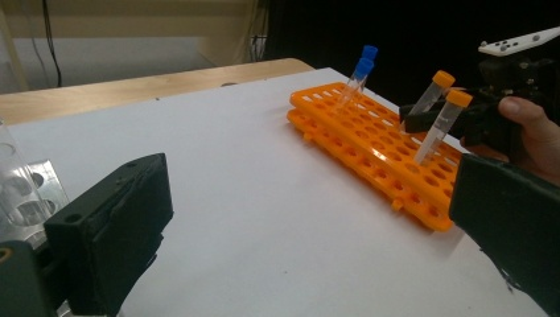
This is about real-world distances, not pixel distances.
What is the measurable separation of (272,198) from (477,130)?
9.76 inches

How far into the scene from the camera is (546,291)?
64 millimetres

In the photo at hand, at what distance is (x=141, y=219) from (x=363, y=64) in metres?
0.288

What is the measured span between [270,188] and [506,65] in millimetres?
282

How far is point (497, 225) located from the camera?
0.076 metres

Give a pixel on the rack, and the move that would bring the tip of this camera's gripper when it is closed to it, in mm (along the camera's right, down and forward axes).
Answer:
(369, 139), offset (94, -24, 223)

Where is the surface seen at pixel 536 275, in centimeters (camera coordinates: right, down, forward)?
(6.0, 2.7, 6.7)

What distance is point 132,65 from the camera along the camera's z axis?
1834mm

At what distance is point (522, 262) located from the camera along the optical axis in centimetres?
7.0

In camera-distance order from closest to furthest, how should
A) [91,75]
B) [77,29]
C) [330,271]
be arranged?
[330,271]
[77,29]
[91,75]

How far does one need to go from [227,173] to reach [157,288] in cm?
13.4

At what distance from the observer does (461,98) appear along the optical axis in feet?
0.910

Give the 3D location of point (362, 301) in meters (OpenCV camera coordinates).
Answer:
(0.066, 0.115, 0.229)

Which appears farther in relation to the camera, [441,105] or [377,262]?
[441,105]

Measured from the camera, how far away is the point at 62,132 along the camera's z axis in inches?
11.65

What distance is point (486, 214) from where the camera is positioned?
0.260 ft

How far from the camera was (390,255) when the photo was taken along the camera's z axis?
0.272 metres

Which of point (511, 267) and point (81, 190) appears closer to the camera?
point (511, 267)
